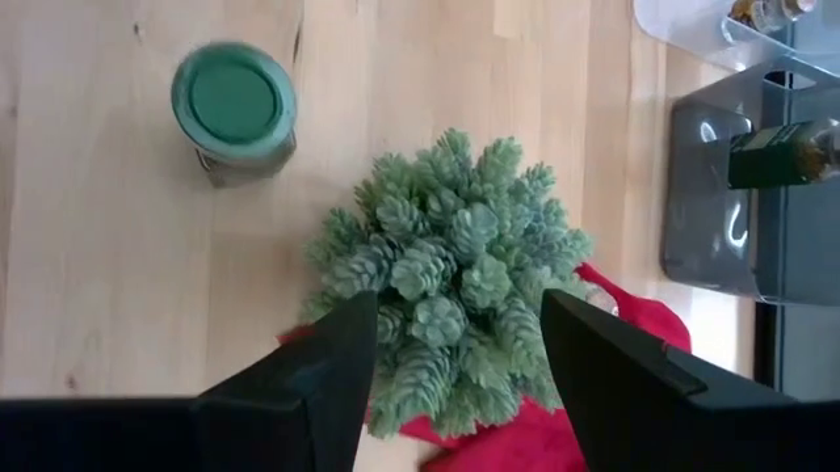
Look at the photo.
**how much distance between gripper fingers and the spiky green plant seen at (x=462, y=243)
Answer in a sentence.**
Right now, the spiky green plant seen at (x=462, y=243) is 6.3 cm from the gripper tips.

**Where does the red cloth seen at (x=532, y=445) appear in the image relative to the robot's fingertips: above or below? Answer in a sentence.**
The red cloth seen at (x=532, y=445) appears below the robot's fingertips in the image.

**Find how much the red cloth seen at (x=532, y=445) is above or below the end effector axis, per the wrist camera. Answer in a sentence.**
In the tool frame, the up-or-down offset from the tool line to the red cloth seen at (x=532, y=445) is 20.2 cm down.

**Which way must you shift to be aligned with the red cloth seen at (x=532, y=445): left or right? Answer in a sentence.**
The red cloth seen at (x=532, y=445) is positioned to the gripper's right.

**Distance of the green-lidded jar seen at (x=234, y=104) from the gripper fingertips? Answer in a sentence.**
The Euclidean distance from the gripper fingertips to the green-lidded jar seen at (x=234, y=104) is 11.7 cm.

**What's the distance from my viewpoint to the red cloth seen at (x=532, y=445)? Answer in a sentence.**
From the viewpoint of this photo, the red cloth seen at (x=532, y=445) is 31.7 cm away.

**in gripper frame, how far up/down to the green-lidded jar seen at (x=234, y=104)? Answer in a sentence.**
The gripper's vertical error to the green-lidded jar seen at (x=234, y=104), expressed in its own frame, is 4.7 cm up.

